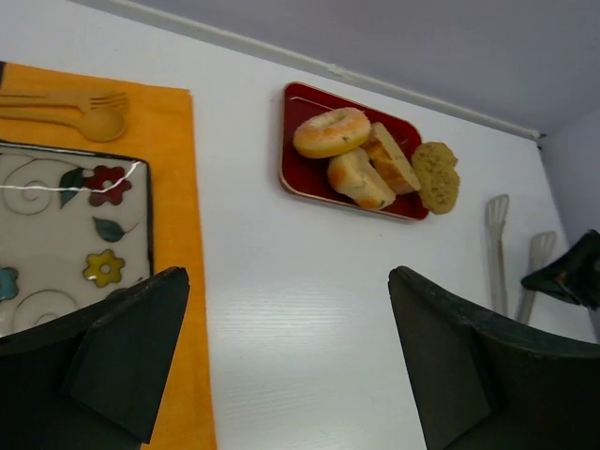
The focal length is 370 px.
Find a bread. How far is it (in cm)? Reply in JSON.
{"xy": [352, 177], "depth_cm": 43.2}
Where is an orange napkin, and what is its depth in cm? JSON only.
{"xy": [159, 136], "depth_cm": 39.0}
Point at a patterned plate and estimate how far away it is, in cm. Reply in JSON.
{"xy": [76, 208], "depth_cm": 32.9}
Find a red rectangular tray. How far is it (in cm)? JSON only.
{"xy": [303, 175], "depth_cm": 45.6}
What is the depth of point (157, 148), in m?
0.385
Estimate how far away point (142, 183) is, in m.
0.358
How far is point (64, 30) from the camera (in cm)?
38.5
